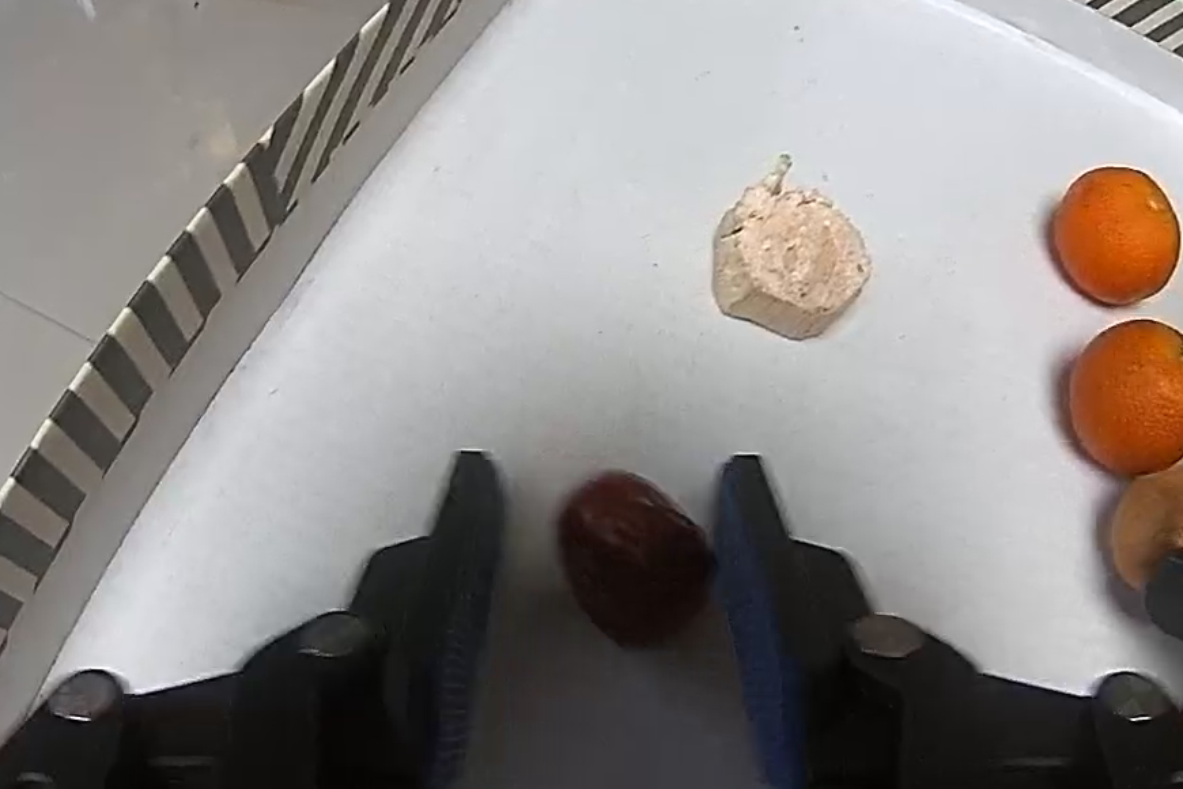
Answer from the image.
- How wide is the beige chunk near x=790, y=261, for grasping purposes? [cm] Digits only.
= 3.0
- How far is the dark red fruit near x=631, y=550 from where the picture was taken? [cm] Digits only.
= 12.0
- Along the viewing direction, how far away is the beige chunk near x=790, y=261? [cm] Digits only.
= 15.4
